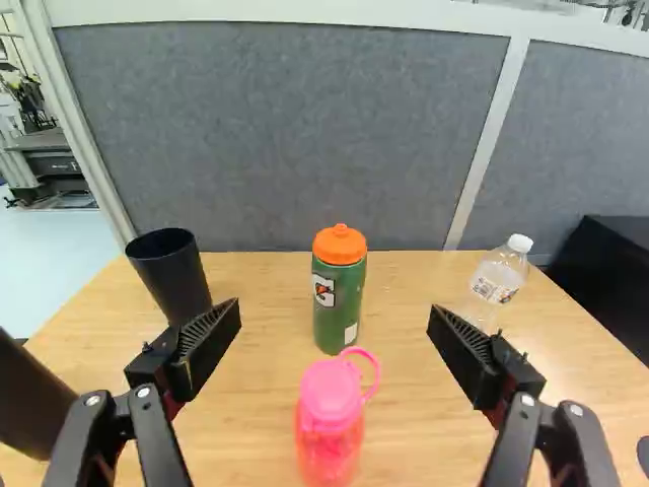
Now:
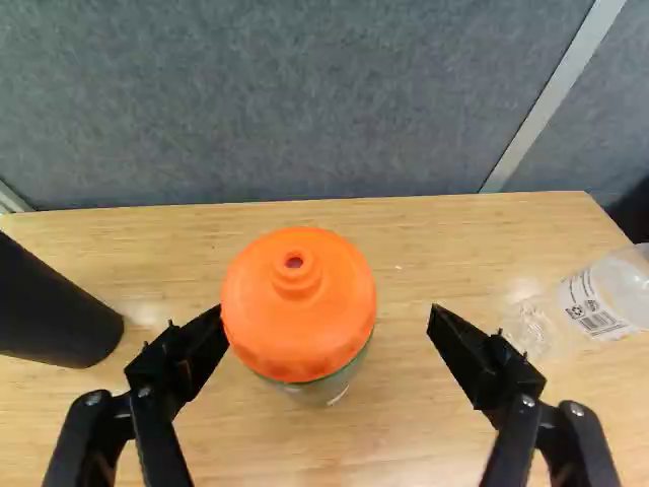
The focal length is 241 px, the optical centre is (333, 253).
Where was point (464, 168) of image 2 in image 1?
[429, 234]
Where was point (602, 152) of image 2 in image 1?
[520, 225]
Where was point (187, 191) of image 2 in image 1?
[249, 242]
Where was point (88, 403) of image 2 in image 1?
on the gripper
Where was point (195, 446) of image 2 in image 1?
[259, 373]
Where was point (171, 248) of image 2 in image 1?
[240, 272]
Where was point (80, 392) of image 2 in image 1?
hidden
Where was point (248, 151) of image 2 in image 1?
[294, 219]
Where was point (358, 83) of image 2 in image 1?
[360, 185]
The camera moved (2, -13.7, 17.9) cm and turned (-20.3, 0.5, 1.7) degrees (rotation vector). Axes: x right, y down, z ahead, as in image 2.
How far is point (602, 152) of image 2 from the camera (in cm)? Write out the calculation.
Match in image 1: (520, 225)
Lens distortion: too large to triangulate
Depth ≈ 41.8 cm
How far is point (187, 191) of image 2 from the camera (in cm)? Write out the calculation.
Match in image 1: (249, 242)
Lens distortion: small
With the camera's turn undone = (249, 242) rotated by (20.3, -0.5, -1.7) degrees = (238, 154)
Parallax in x = 238 - 187 = 51 px
Pixels from centre = 238 - 333 = -95 px
Depth = (focal length × move right - pixels from centre × move ahead) / parallax = (241 × 2 - (-95) × 17.9) / 51 = (482 - (-1700.5)) / 51 = 2182.5 / 51 = 42.8 cm
